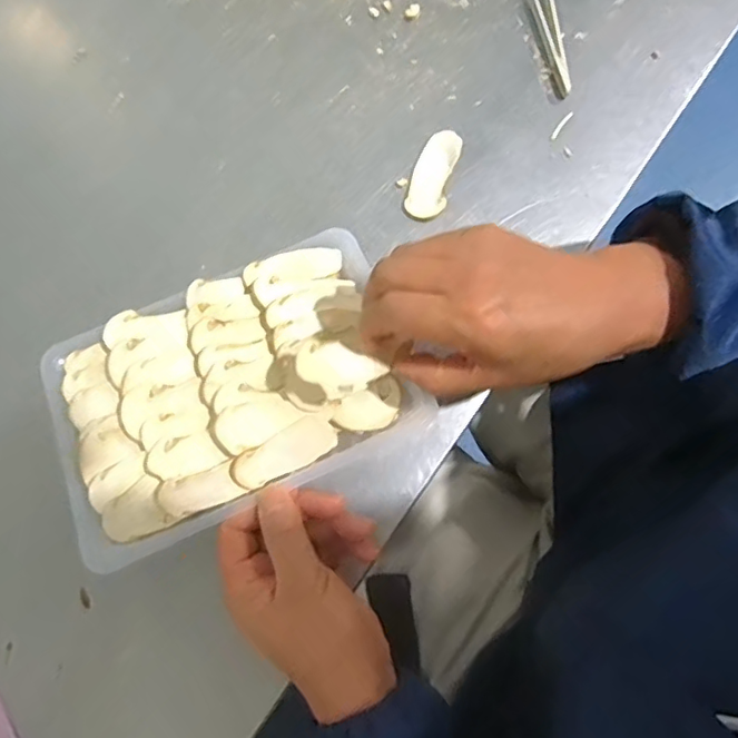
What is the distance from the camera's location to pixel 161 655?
39.3 cm

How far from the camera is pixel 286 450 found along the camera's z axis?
36.6 cm

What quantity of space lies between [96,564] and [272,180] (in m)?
0.264

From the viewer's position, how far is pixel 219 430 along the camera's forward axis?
0.358 meters

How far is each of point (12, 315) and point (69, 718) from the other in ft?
0.810

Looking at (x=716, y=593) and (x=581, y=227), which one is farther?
(x=581, y=227)

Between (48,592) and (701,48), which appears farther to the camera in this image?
(701,48)

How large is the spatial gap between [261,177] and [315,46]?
109 mm

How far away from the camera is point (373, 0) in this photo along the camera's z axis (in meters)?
0.461

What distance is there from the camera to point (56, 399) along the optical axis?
389 millimetres

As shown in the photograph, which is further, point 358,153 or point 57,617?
point 358,153

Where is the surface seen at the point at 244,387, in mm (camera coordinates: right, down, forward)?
(-71, 10, 369)

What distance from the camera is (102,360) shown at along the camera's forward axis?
391mm

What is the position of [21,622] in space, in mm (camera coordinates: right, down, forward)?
(-201, 147, 384)

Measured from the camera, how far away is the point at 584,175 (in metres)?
0.435

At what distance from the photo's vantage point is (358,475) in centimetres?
40.0

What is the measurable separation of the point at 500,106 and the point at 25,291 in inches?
13.85

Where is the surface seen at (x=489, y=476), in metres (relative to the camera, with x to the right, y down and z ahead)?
(0.099, 0.088, 0.521)

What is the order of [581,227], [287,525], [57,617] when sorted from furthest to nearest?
[581,227] > [57,617] > [287,525]

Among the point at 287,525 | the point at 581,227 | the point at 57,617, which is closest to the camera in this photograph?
the point at 287,525

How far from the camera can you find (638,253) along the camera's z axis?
32.4 cm

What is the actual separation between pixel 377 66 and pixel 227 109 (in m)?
0.113

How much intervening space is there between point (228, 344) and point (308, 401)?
60mm
